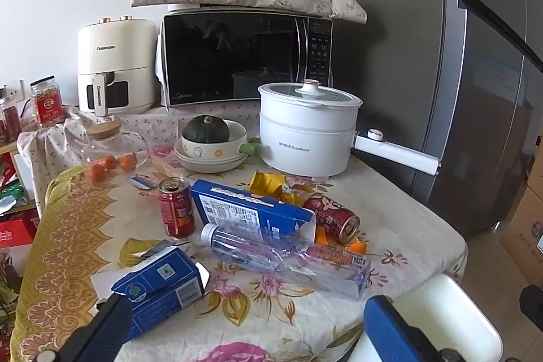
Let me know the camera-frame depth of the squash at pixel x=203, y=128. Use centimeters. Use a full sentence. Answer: The squash at pixel x=203, y=128 lies at roughly 56 cm from the camera.
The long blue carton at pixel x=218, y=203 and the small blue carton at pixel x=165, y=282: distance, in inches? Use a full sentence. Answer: distance from the long blue carton at pixel x=218, y=203 to the small blue carton at pixel x=165, y=282 is roughly 6 in
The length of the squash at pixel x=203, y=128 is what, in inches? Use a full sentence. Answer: Tip to tip, the squash at pixel x=203, y=128 measures about 4 in.
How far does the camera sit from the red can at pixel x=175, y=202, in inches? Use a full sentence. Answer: Looking through the camera, the red can at pixel x=175, y=202 is about 15 in away.
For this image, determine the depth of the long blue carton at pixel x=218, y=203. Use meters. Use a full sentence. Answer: In this image, the depth of the long blue carton at pixel x=218, y=203 is roughly 0.38 m.
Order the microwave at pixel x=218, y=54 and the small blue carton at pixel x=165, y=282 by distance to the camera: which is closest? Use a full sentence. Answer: Of the microwave at pixel x=218, y=54 and the small blue carton at pixel x=165, y=282, the camera is closer to the small blue carton.
